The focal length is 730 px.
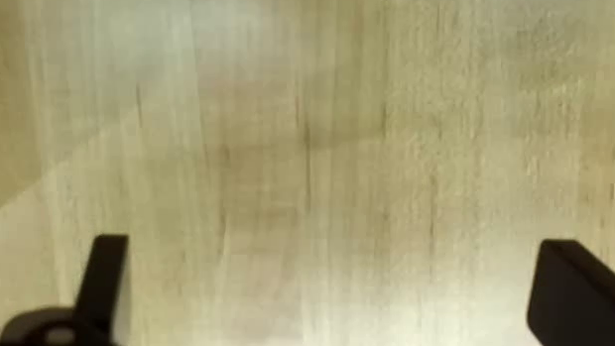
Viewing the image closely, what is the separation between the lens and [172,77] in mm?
213

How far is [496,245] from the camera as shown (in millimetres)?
225

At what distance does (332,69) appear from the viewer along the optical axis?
212 mm

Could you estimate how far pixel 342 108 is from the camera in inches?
8.46

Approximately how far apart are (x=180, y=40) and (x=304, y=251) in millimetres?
74

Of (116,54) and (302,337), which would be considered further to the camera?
(302,337)

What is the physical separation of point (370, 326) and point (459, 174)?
2.15 inches

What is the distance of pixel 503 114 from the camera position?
0.707ft

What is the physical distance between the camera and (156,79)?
213 millimetres

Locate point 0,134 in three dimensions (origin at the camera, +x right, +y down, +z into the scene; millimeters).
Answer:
(-96, -12, 217)

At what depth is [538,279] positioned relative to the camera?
0.550 ft

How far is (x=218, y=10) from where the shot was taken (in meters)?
0.208

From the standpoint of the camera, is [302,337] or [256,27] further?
[302,337]

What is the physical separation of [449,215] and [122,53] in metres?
0.108

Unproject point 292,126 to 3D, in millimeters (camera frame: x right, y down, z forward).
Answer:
(-5, -14, 216)

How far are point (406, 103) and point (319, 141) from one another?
2.7 cm

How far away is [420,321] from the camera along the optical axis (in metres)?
0.231

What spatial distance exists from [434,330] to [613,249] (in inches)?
2.19

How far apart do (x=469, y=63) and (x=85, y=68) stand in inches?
4.36

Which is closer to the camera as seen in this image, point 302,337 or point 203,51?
point 203,51

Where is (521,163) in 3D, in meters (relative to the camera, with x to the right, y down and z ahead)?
(0.060, -0.003, 0.219)
